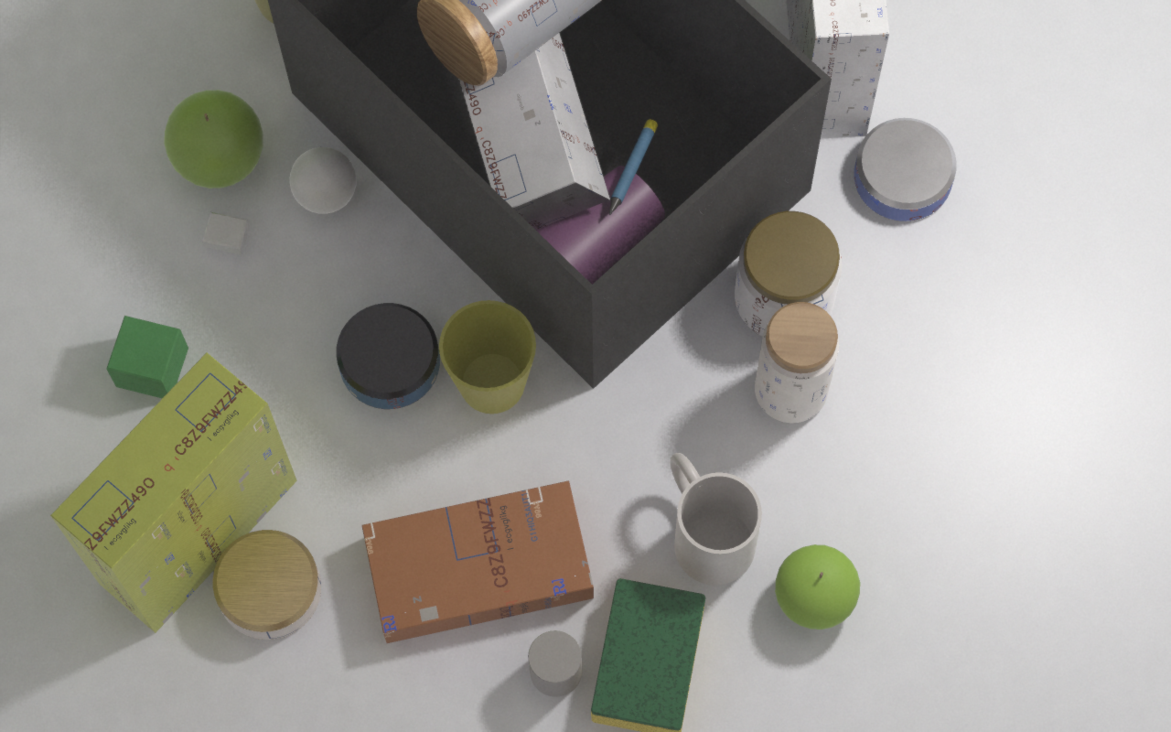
Judging from the image, how far is the mug seen at <714, 523> from the cylinder seen at <555, 663>? No need to be exact.
19 centimeters
Depth of the cylinder seen at <555, 663> from the viewer? No need to be exact.
206 centimeters
From this vantage point, how far off is the sponge seen at <648, 657>? No need to be exact.
208 centimeters
Guess how far the ball seen at <323, 180> is from the lens. No need to be exact.
220 centimeters
What's the distance to the mug seen at <714, 523> from the camera position? No need to be exact.
215 centimeters
Roughly how far is the ball seen at <323, 180> from the sponge seen at <648, 657> in the actual scene? No need to be exact.
49 centimeters
